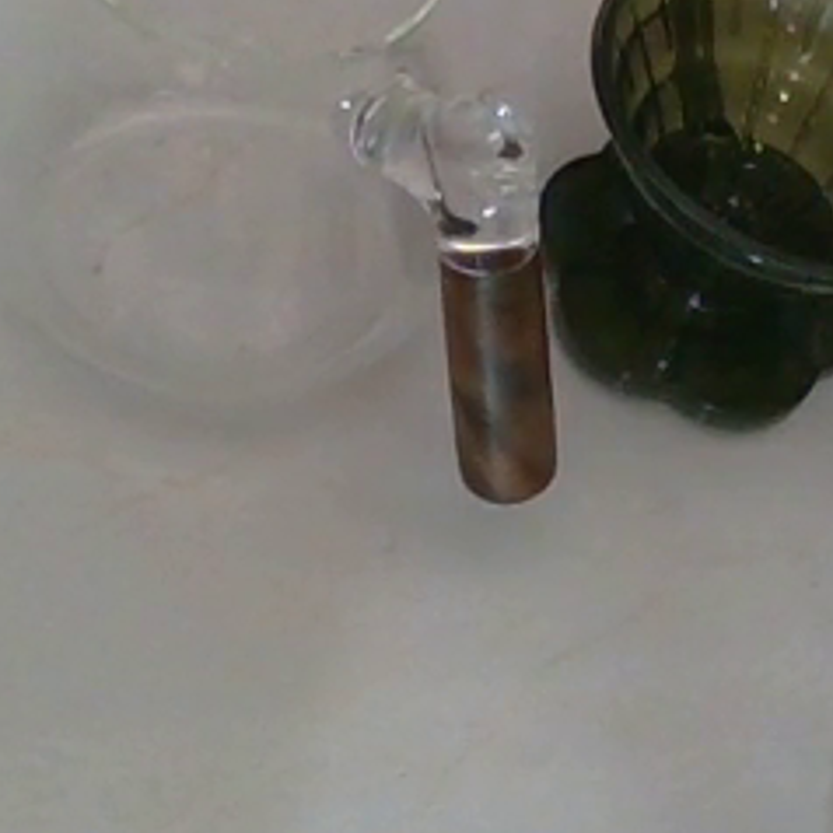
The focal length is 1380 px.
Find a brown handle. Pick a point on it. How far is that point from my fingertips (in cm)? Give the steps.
Where the fingertips would meet: pixel (612, 808), depth ≈ 9.4 cm
Brown handle: pixel (491, 295), depth ≈ 27.0 cm
Ahead = object depth − fingertip depth = 27.0 − 9.4 = 17.6 cm
Right of the fingertips ≈ -2.1 cm
Down from the fingertips ≈ -3.5 cm
Total distance = √(ahead² + right² + down²) = √(17.6² + (-2.1)² + (-3.5)²) = 18.1 cm
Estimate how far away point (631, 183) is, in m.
0.34
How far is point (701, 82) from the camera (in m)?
0.37
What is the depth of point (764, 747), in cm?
32.1
